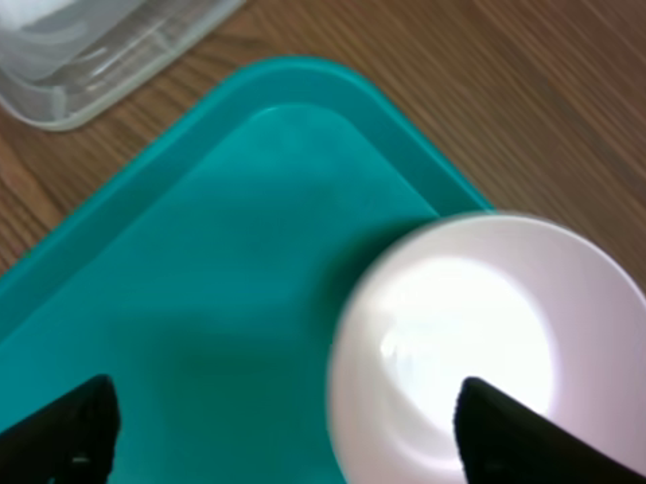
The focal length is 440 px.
Is the surface at <43, 445> nearer to the camera than the surface at <525, 34>, or the other way round?
Answer:
The nearer one is the surface at <43, 445>.
Is the surface at <98, 459> nearer to the camera than the surface at <556, 254>, or the other way round?
Answer:
The nearer one is the surface at <98, 459>.
What is the distance between the surface at <43, 445> and the surface at <469, 26>, measured point to point? In inches, please.
Answer:
They're about 9.2 inches apart.
At what distance from the camera does the surface at <469, 26> appear? In inches, please.
Answer:
Depth: 8.5 inches.
how far away is the surface at <556, 254> from the surface at <128, 121>
In inches, please.
Answer:
7.3 inches or so.
